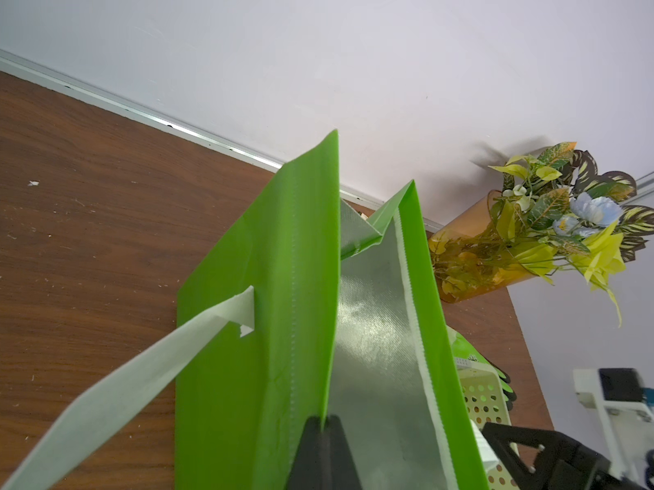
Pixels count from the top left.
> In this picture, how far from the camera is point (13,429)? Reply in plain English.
21cm from the camera.
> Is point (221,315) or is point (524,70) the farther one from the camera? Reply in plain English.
Point (524,70) is the farther one.
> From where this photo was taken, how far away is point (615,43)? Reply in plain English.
Approximately 40cm.
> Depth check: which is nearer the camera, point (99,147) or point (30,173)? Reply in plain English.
It looks like point (30,173) is nearer.
